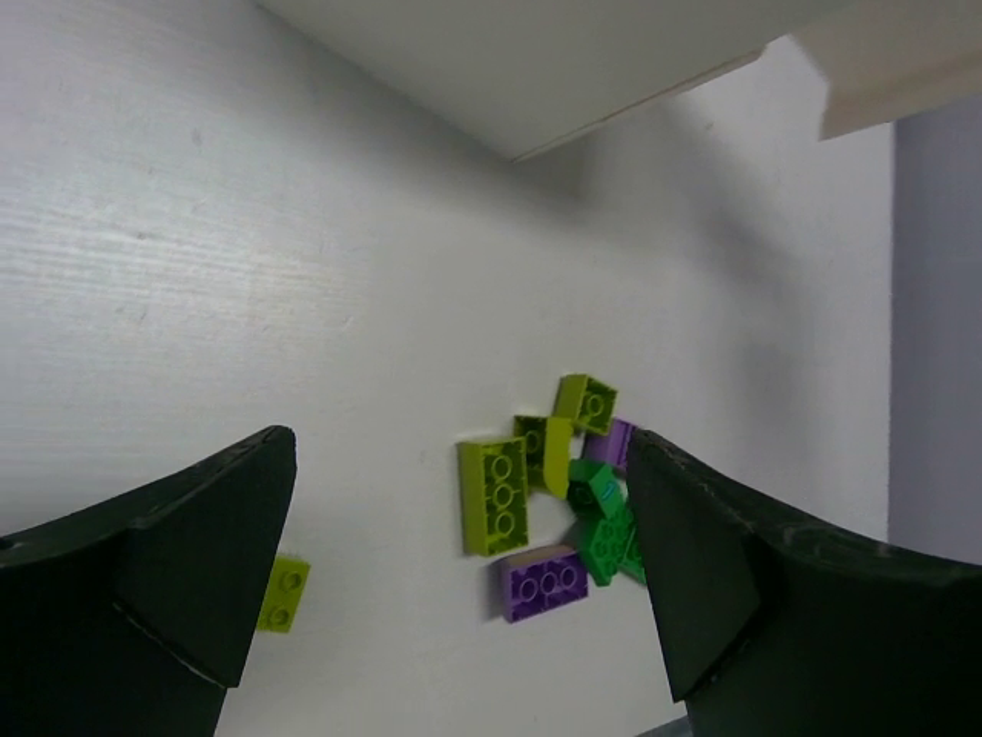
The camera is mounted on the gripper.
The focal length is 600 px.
Q1. Which way is the yellow-green lego at 493,467 from the gripper, left or right?
(a) left
(b) right
A1. b

Q2. Along the direction of approach, how far does the yellow-green lego at 493,467 lie ahead of the tips?
(a) 4.4 cm
(b) 6.4 cm
(c) 9.2 cm
A2. c

Q3. Estimate the left/right move needed to align the gripper with the purple lego at 543,579.
(a) left by 4.3 cm
(b) right by 4.3 cm
A3. b

